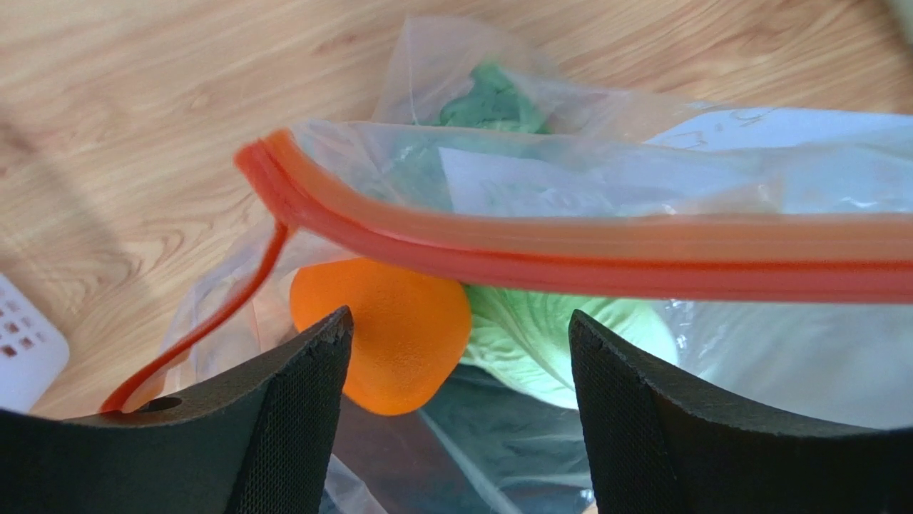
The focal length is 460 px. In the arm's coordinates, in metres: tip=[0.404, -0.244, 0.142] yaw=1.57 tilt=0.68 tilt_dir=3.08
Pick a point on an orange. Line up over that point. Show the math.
Orange: at (410, 305)
Going straight down, the gripper lands at: (458, 304)
Offset right in the picture ≈ -0.017 m
Offset up in the picture ≈ 0.001 m
Picture right, in the arm's axes = (cos(yaw), sin(yaw)) = (cos(1.57), sin(1.57)) = (0.001, 1.000)
Picture up, in the arm's axes = (-sin(yaw), cos(yaw)) = (-1.000, 0.001)
Move = offset right × picture right + offset up × picture up = -0.017 × (0.001, 1.000) + 0.001 × (-1.000, 0.001) = (-0.001, -0.017) m
Target = tip + move = (0.404, -0.244) + (-0.001, -0.017) = (0.403, -0.261) m
Distance to move = √((-0.001)² + (-0.017)²) = 0.017 m
Already lined up (within 0.02 m)? 0.017 < 0.02, so yes
